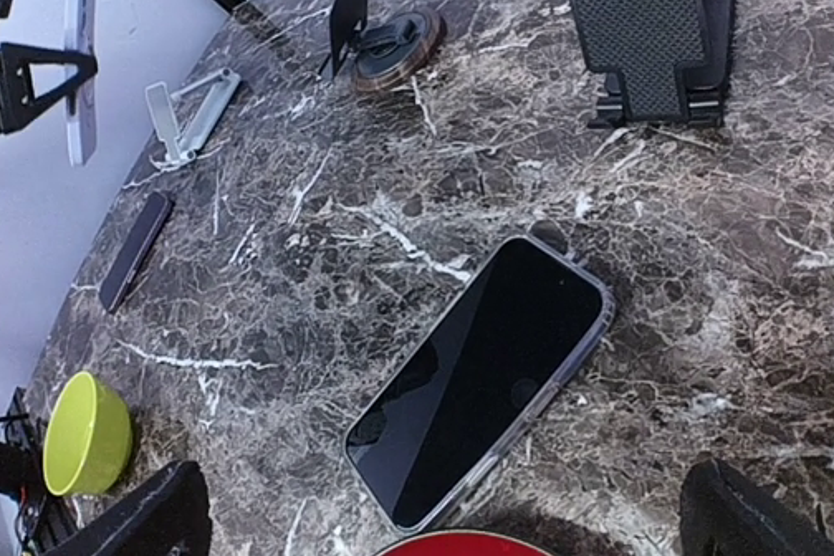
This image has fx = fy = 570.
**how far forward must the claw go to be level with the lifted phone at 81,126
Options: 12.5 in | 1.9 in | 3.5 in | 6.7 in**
12.5 in

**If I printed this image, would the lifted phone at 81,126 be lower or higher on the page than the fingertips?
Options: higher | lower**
higher

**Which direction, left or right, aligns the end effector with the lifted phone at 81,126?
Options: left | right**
left

